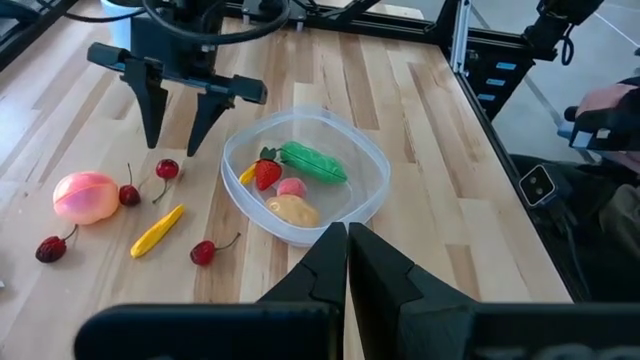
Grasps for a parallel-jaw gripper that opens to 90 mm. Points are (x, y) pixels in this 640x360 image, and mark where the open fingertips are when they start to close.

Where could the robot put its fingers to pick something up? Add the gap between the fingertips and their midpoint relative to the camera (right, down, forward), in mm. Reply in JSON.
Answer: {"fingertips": [[357, 164], [395, 166]], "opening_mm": 53, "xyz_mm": [72, -24, 436]}

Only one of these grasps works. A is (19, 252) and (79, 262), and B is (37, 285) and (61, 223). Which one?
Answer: A

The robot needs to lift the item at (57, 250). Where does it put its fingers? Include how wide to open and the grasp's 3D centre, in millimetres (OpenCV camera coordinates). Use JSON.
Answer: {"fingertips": [[33, 247], [72, 258]], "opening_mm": 39, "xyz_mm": [-255, 66, 303]}

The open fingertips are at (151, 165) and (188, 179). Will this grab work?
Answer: Yes

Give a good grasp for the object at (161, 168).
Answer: [[151, 171], [186, 174]]

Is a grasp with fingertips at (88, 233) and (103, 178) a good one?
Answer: Yes

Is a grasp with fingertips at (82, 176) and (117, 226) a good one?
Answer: Yes

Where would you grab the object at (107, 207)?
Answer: [[69, 239], [127, 173]]

